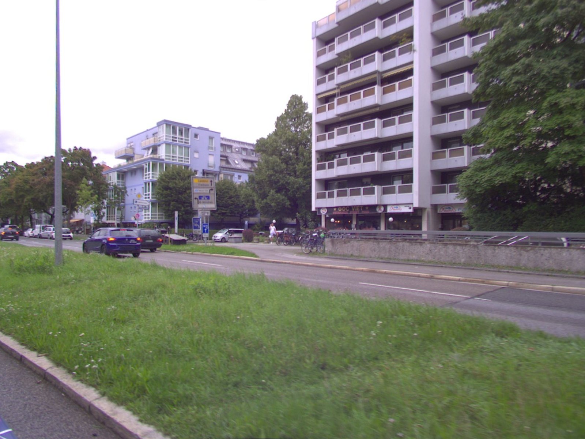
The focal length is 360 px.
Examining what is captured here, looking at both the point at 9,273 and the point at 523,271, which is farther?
the point at 523,271

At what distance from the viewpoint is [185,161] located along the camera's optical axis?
53.1m

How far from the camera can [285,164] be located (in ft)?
139

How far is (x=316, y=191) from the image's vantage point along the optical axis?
37.1m

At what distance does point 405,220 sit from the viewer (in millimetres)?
32052

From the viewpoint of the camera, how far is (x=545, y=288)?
32.5ft

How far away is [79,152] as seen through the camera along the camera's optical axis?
51.4 metres

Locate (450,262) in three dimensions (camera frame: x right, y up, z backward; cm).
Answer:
(573, -153, -1384)

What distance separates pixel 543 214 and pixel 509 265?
8233mm

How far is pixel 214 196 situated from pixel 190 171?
33500 millimetres

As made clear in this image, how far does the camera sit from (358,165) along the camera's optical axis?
108 ft

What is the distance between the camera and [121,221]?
175 ft

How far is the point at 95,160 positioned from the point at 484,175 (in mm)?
52248

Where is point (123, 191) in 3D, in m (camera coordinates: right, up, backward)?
(-25.56, 4.06, -53.39)

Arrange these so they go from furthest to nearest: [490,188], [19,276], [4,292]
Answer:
1. [490,188]
2. [19,276]
3. [4,292]

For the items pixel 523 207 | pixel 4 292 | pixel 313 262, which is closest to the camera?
pixel 4 292

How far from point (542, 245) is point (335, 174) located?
71.1ft

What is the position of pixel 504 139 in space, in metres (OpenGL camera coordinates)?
(9.61, 3.52, -17.44)

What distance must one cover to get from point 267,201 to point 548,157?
29760 millimetres

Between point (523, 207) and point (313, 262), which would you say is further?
point (523, 207)

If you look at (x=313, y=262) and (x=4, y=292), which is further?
(x=313, y=262)

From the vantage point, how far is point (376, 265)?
1447 cm

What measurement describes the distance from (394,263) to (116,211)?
54.0 metres
